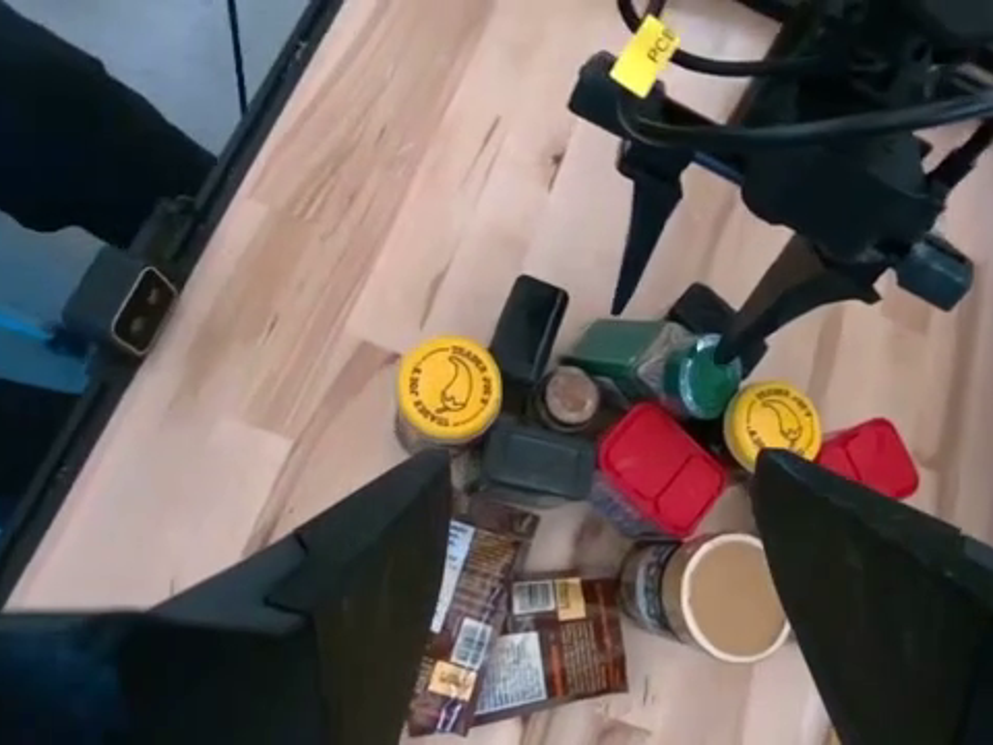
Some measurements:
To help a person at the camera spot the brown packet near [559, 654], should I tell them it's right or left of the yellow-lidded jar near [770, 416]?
left
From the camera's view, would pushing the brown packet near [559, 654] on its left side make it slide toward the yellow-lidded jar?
yes
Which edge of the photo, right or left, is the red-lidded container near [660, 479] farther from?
left
